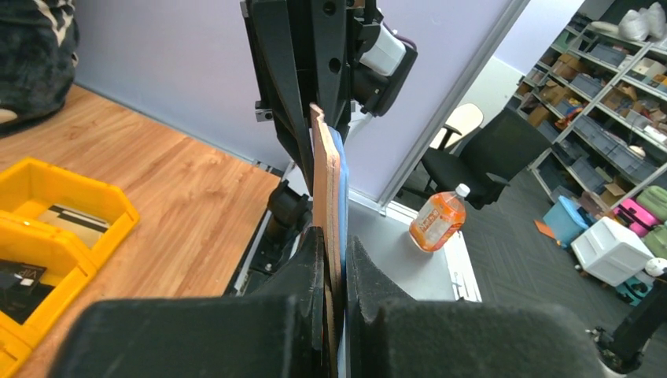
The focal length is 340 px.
Input: What's the distance to point column 581, row 190 from the camera position? A rough figure will do. Spell it out.
Output: Four hundred twelve centimetres.
Input: What's the distance to point column 650, row 75 from the camera position? A rough figure will do. Spell it out.
Output: Three hundred eighty-two centimetres.
Input: What's the distance to point column 95, row 249 from the camera position? A rough figure will do. Spell it out.
Output: Forty-nine centimetres.
Input: What's the distance to point column 567, row 257 from the camera position? A rough figure will do. Spell it out.
Output: Three hundred thirty-two centimetres.
Input: What's the distance to point column 628, row 186 from the camera position? A rough figure will do. Spell it out.
Output: Three hundred sixty-five centimetres.
